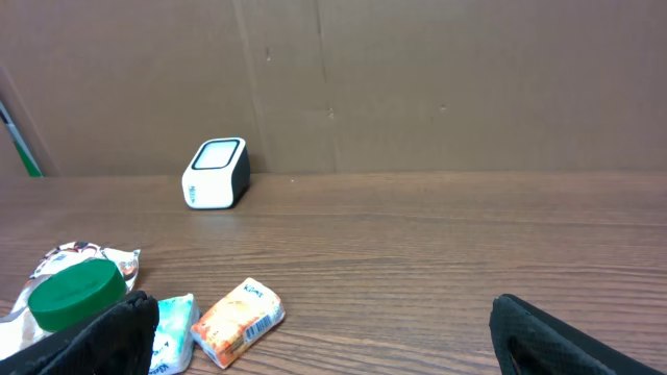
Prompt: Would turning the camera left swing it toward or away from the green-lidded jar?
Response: toward

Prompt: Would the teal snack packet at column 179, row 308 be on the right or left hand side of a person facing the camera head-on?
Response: right

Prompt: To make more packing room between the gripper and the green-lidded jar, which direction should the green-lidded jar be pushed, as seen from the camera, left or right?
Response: left

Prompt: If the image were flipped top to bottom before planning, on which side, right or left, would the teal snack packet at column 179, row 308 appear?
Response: left

